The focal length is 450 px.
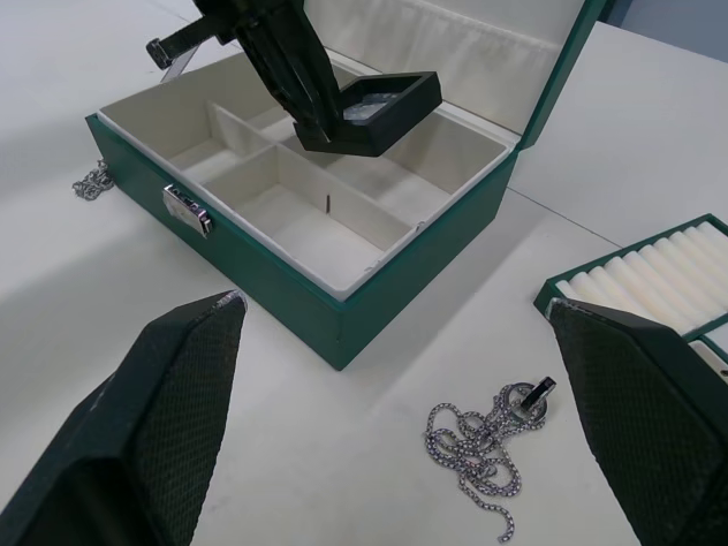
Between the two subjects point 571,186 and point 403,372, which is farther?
point 571,186

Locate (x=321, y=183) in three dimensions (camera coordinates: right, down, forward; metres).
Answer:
(-0.028, -0.059, 0.296)

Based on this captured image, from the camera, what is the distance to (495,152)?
0.28 metres

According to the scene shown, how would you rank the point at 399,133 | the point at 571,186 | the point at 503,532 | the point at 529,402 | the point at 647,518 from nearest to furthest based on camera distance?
1. the point at 647,518
2. the point at 503,532
3. the point at 529,402
4. the point at 399,133
5. the point at 571,186

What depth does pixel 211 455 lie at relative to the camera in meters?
0.08

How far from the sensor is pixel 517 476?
8.40 inches

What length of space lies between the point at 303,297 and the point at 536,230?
7.54 inches

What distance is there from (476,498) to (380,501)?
4.4cm

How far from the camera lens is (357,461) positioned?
0.21m

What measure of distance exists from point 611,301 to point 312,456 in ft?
0.63

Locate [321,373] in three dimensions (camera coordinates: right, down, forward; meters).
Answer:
(-0.023, 0.054, 0.242)

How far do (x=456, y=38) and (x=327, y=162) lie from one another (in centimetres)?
12.3

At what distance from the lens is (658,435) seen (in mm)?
68

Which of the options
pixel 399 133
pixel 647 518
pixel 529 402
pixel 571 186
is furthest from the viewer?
pixel 571 186

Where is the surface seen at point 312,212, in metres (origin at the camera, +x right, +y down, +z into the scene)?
(-0.036, -0.042, 0.312)

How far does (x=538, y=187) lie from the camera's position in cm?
35.0

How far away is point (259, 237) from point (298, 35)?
0.11 metres

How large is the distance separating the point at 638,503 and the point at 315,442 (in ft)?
0.55

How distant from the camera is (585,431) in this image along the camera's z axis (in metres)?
0.09

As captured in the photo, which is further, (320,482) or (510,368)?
(510,368)

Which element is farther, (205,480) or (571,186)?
(571,186)

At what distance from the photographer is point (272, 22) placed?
0.22 metres

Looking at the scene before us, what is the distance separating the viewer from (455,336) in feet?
0.86
